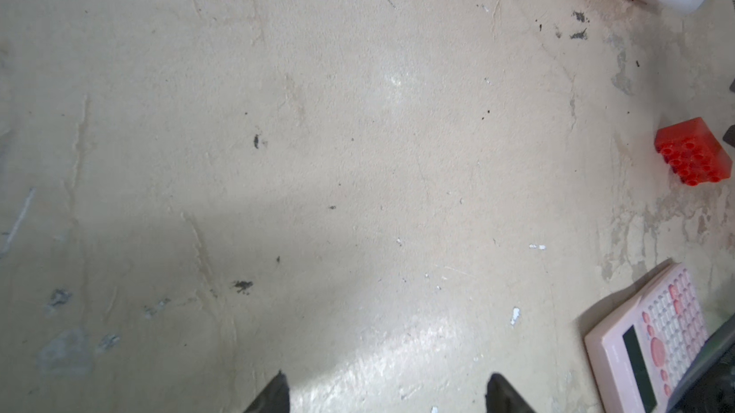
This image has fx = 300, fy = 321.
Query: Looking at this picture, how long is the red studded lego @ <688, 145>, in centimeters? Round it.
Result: ~7 cm
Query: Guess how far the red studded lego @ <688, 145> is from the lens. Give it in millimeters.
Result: ~271 mm
